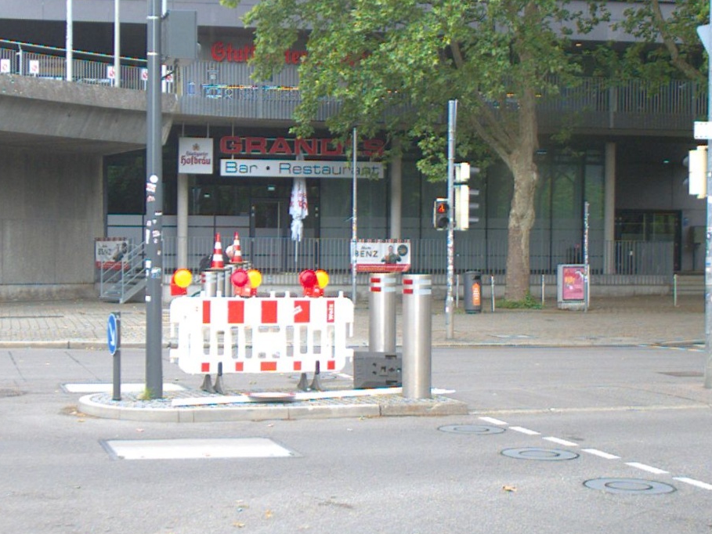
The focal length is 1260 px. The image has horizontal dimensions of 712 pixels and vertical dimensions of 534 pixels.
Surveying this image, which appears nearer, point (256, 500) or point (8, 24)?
point (256, 500)

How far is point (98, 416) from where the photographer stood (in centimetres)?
1277

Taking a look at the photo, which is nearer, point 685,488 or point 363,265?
point 685,488

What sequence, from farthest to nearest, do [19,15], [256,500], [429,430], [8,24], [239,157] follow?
[8,24] → [19,15] → [239,157] → [429,430] → [256,500]

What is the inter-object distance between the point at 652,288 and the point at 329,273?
11.2m

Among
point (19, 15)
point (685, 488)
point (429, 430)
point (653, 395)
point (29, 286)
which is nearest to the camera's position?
point (685, 488)

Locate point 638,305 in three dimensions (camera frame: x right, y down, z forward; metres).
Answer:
(8.28, 1.09, 38.13)

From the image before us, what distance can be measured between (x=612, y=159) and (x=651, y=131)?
1734mm

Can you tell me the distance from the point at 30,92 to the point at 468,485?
27.6m

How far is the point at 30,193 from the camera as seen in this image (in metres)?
40.3

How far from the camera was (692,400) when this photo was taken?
1493 centimetres

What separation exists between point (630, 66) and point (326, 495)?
3280cm

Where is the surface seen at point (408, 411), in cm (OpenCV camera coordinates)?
(55, 145, 1338)

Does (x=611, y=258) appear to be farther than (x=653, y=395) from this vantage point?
Yes

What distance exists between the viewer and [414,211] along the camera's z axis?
151 feet

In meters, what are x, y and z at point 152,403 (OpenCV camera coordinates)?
(-2.13, 1.37, 13.10)

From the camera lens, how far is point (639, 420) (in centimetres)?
1324

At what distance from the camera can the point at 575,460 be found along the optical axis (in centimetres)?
1072

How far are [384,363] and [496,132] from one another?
22381mm

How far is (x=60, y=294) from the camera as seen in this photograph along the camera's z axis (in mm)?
41169

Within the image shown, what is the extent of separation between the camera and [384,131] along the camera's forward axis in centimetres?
4356

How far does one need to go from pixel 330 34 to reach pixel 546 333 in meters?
12.0

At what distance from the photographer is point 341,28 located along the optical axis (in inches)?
1336
